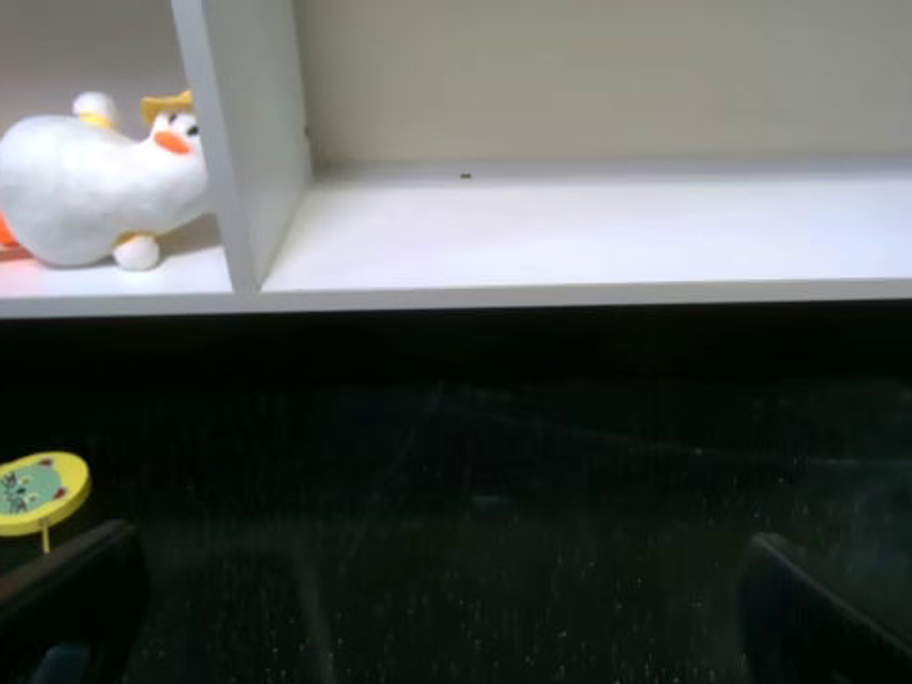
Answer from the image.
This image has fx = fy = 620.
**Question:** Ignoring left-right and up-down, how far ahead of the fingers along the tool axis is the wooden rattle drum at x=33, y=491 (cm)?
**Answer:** That'd be 15.4cm.

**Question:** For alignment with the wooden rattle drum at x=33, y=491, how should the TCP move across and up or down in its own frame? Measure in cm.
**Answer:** You'd move 20.1cm to the left and 13.0cm down.

